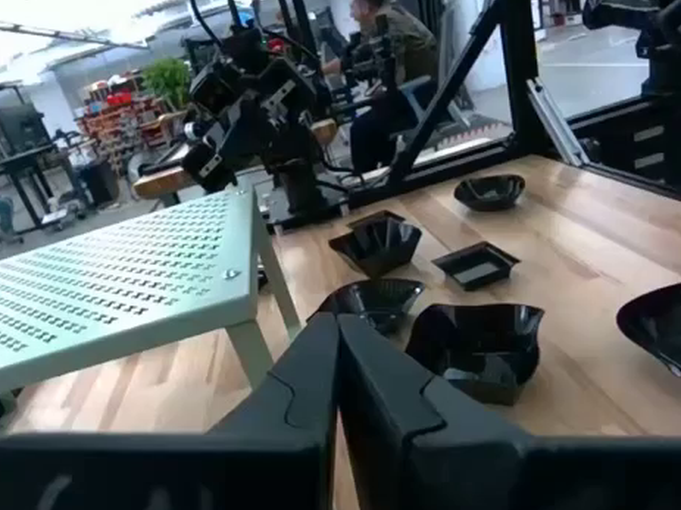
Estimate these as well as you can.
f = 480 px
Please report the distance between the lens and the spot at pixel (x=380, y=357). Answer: 82 mm
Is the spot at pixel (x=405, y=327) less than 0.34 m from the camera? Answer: no
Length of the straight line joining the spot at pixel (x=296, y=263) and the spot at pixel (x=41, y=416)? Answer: 359 mm
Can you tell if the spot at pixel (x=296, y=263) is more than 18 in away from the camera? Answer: yes
